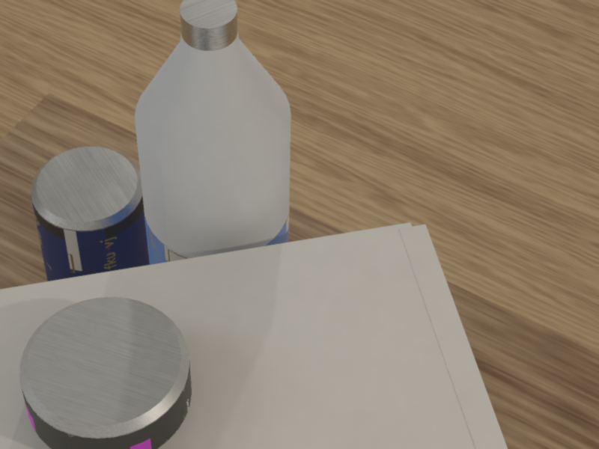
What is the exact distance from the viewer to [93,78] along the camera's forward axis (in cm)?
200.9

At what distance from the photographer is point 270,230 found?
0.83 metres

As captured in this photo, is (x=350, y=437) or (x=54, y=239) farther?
(x=54, y=239)

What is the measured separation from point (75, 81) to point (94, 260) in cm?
111.2

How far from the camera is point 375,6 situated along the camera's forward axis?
211.9 cm

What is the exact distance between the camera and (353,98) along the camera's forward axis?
1994 millimetres

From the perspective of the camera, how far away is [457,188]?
1888 millimetres

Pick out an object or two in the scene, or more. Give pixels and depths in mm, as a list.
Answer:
- can [106,376]: 702 mm

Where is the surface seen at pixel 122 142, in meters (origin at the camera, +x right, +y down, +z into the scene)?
(-0.138, -0.064, 1.101)

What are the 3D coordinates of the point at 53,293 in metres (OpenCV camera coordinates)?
(-0.135, 0.038, 0.778)

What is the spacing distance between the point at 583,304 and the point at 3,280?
3.105 ft

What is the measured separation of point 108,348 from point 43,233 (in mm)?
236

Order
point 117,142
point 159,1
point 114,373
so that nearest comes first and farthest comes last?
point 114,373, point 117,142, point 159,1

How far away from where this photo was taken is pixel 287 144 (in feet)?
2.63

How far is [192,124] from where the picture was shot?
76.2 cm

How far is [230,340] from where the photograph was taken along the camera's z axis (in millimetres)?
761

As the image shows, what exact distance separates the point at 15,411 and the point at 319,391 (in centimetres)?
15.8

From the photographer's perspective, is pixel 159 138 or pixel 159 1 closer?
pixel 159 138
